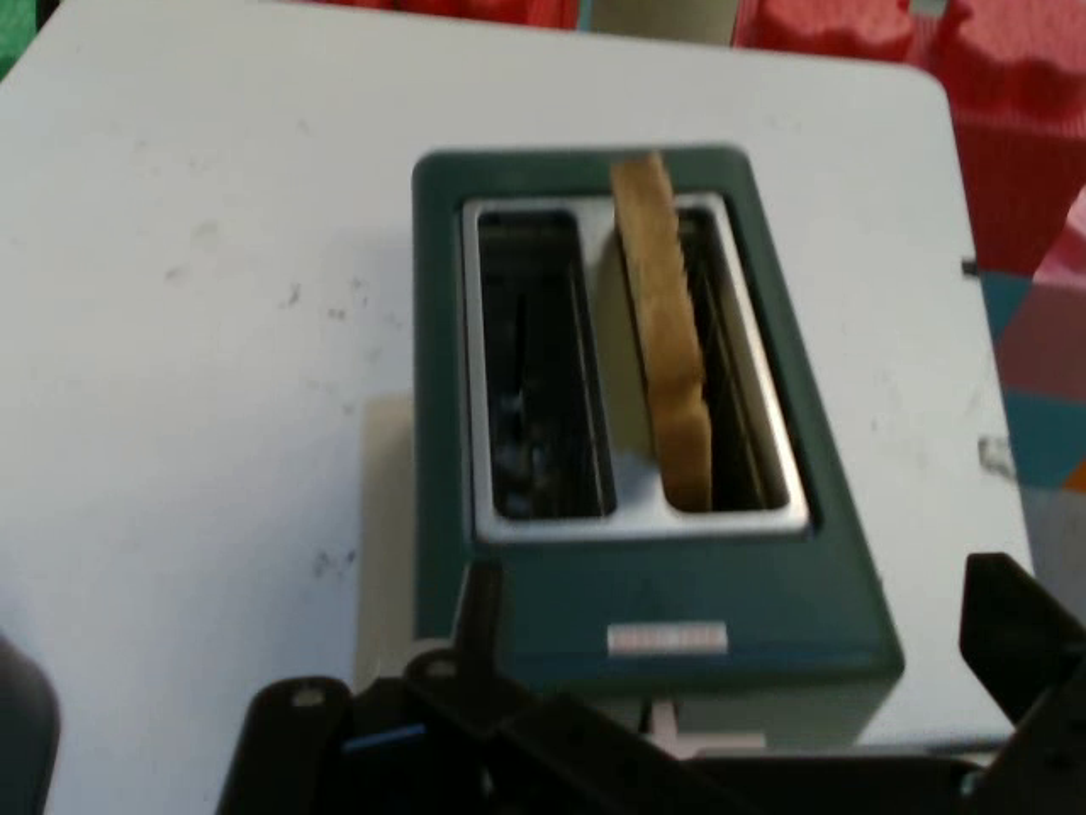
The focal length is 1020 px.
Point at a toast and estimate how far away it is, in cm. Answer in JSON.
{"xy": [662, 325], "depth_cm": 27.6}
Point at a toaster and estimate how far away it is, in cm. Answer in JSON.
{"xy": [815, 562], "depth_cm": 28.1}
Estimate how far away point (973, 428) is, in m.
0.523
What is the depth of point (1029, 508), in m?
1.241
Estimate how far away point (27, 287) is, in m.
0.565
